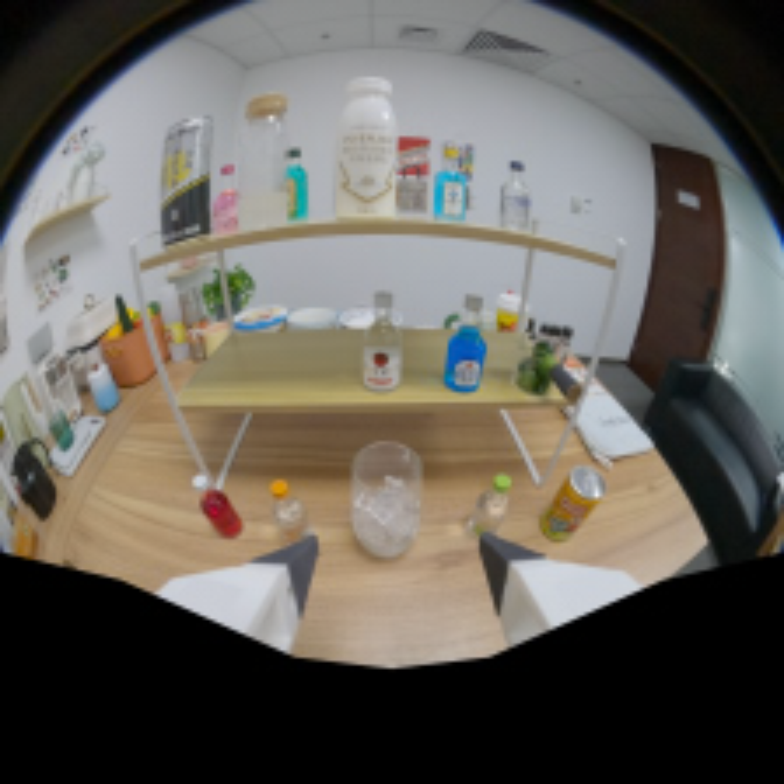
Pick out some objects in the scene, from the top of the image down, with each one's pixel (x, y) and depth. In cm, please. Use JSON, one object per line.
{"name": "blue liquor bottle", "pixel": [295, 176], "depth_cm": 27.3}
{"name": "blue liquor bottle", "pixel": [449, 187], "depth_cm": 28.3}
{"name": "white bottle", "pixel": [516, 204], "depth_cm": 29.3}
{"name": "white bottle", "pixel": [383, 344], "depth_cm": 28.3}
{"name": "blue liquor bottle", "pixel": [467, 351], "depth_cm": 29.1}
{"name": "two-tier wooden shelf", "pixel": [306, 369], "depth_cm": 35.2}
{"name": "glass with ice", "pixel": [386, 474], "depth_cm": 31.2}
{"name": "clear bottle green cap", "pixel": [502, 481], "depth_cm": 28.8}
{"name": "yellow soda can", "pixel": [582, 488], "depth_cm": 28.1}
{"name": "clear bottle orange cap", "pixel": [281, 488], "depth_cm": 27.9}
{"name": "clear liquor bottle", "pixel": [491, 505], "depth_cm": 29.7}
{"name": "red liquid bottle", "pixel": [218, 509], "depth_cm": 28.9}

